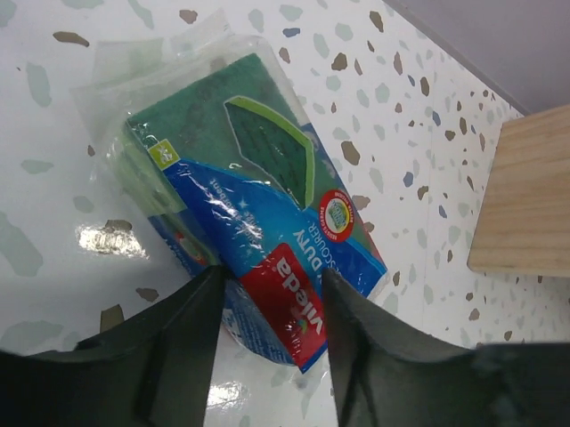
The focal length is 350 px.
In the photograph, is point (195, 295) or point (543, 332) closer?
point (195, 295)

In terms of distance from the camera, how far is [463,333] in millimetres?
334

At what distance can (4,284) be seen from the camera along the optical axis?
14.2 cm

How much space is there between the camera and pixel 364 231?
0.17 meters

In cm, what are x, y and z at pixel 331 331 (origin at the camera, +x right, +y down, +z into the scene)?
(1.4, 3.8, 11.5)

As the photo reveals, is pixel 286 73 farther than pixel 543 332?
No

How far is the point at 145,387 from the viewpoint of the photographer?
65mm

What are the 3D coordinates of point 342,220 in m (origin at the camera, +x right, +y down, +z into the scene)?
(0.024, 0.002, 0.158)

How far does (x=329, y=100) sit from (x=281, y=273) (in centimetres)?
16.3

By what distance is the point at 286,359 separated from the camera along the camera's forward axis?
0.15 metres

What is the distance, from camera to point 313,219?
14.9 centimetres

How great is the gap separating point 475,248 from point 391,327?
31.3 cm

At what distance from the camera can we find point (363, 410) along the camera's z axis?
71 millimetres

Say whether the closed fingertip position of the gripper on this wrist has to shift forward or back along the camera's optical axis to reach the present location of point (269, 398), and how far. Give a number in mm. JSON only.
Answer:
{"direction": "forward", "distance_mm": 59}

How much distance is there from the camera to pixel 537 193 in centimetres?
33.4

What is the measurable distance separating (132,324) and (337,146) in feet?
0.67

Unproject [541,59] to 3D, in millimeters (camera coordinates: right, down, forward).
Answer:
(283, -178, 389)

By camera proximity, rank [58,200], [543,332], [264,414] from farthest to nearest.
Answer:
[543,332] → [264,414] → [58,200]

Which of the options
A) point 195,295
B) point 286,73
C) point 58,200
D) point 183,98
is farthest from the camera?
point 286,73

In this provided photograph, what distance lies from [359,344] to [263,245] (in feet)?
0.22

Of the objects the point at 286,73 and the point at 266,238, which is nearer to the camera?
the point at 266,238

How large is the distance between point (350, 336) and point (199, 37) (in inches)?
7.46

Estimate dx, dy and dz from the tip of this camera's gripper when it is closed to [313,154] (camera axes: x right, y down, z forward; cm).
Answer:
(1.8, -5.2, 0.4)

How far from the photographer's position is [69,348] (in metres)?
0.15

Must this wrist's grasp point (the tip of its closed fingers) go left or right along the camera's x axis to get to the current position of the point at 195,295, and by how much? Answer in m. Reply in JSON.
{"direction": "left", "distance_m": 0.021}

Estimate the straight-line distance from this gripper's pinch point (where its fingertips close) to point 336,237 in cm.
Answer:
3.3

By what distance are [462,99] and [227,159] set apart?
333 millimetres
